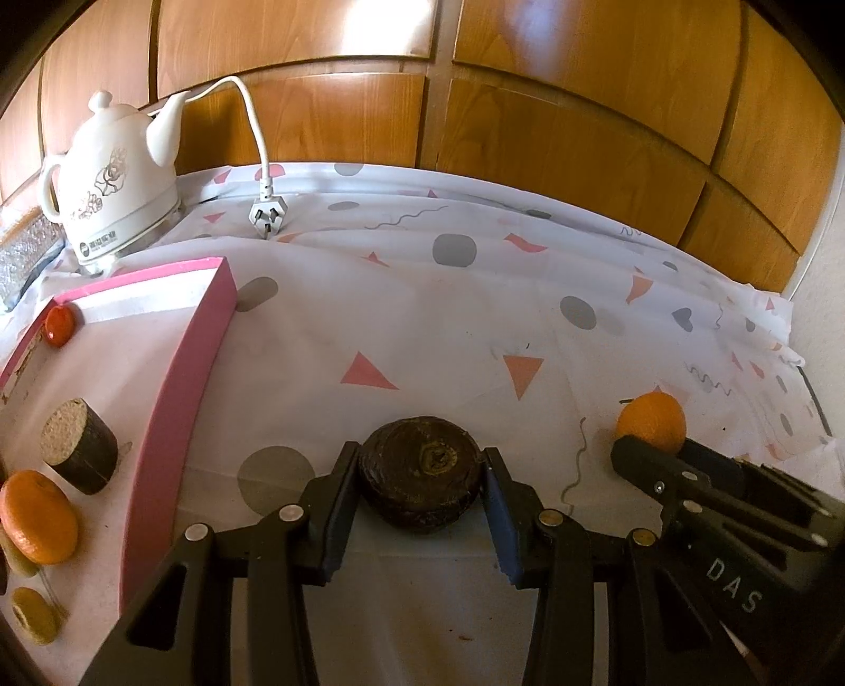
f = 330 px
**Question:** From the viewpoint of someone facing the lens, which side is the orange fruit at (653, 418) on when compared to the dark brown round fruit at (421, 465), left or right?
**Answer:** Left.

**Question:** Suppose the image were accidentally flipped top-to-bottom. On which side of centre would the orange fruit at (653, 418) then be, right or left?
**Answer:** Right.

